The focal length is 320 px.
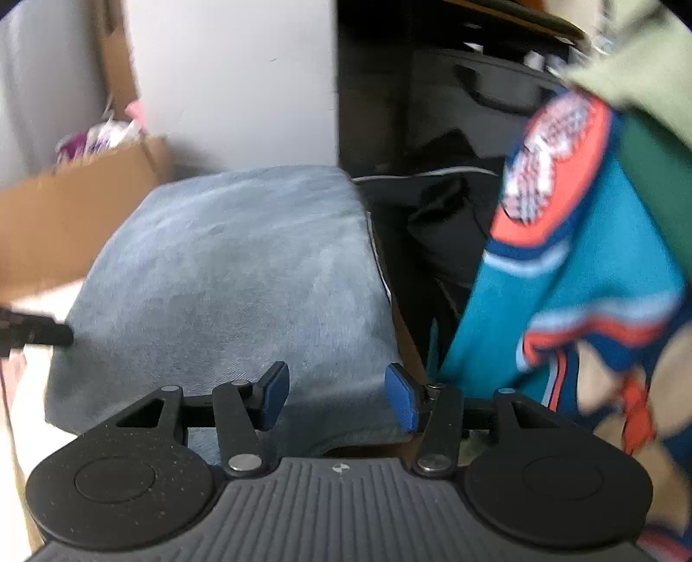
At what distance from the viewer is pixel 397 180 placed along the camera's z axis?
0.398m

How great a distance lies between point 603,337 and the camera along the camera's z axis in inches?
4.19

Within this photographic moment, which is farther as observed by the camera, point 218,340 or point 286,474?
point 218,340

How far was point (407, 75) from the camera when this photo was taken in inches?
17.97

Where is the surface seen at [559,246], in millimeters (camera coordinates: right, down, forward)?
(111, -23, 135)

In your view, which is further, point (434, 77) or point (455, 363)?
point (434, 77)

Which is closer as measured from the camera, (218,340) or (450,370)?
(218,340)

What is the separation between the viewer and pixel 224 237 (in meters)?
0.240

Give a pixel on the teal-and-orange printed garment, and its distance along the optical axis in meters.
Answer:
[575,276], 0.122 meters

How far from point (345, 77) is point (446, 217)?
1.086ft

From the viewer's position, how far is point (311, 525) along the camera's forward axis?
4.2cm

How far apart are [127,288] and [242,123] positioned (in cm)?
23.6

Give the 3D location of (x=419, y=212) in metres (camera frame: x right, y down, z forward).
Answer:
(0.094, -0.095, 0.369)

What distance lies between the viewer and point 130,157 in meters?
0.285

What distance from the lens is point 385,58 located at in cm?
45.1

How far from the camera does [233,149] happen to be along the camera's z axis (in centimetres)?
34.6

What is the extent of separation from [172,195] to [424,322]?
11.22 inches

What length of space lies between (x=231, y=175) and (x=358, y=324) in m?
0.217
